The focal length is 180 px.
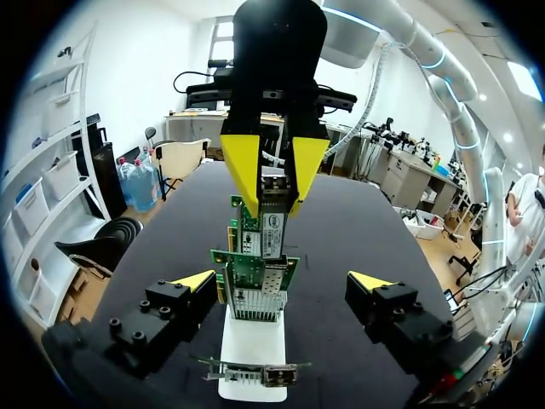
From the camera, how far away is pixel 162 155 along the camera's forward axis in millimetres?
1081

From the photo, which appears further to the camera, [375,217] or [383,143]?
[383,143]

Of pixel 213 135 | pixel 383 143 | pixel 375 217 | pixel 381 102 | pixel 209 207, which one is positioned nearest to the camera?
pixel 209 207

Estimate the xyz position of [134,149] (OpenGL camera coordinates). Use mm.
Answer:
(-1851, 741, -1602)

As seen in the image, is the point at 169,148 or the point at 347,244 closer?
the point at 347,244

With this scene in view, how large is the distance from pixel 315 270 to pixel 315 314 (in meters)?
0.09

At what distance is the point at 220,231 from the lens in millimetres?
345

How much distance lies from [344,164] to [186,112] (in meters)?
2.72

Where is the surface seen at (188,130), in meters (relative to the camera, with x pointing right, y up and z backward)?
(-1.645, 1.382, -2.676)

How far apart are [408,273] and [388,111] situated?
118.47 inches

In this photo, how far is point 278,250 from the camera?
12.4 cm

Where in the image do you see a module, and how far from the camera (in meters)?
(274, 217), 0.112 meters

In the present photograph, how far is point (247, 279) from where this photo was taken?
0.14m

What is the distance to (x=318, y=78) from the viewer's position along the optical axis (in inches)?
87.95

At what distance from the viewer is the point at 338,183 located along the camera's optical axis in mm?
617

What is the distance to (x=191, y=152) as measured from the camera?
3.952ft

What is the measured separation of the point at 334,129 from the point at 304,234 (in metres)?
2.24

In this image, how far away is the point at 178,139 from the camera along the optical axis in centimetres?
251.7
